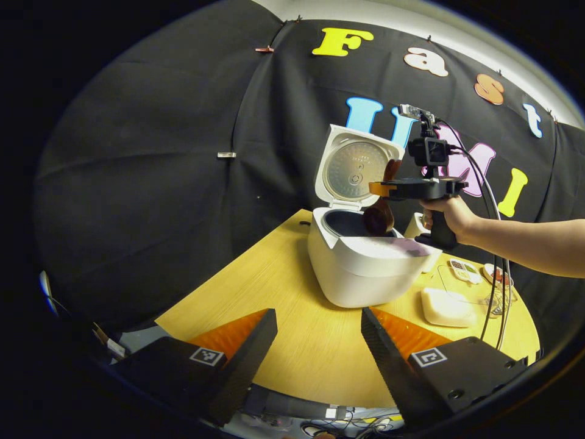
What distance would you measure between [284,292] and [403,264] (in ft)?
0.87

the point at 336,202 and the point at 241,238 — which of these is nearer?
the point at 336,202

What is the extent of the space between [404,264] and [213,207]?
33.49 inches

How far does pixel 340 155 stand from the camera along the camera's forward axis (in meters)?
0.47

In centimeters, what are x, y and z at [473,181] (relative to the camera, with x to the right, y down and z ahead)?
(80.7, -20.8, 58.1)

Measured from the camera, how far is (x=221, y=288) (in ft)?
1.30

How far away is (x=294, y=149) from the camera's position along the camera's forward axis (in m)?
0.82

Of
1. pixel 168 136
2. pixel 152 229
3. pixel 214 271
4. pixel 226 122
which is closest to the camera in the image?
pixel 168 136

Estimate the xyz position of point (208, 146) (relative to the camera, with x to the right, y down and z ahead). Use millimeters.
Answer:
(-373, -353, 734)

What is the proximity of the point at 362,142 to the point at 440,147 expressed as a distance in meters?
0.24

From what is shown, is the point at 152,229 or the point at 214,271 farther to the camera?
the point at 214,271

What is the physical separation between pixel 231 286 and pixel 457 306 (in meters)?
0.58

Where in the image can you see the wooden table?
(266, 286)

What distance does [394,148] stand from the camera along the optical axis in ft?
1.49

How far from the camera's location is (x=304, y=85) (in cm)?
70.4

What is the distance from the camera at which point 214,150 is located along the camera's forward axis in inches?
30.48

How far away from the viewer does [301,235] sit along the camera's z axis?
2.275 feet

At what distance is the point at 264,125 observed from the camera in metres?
0.82
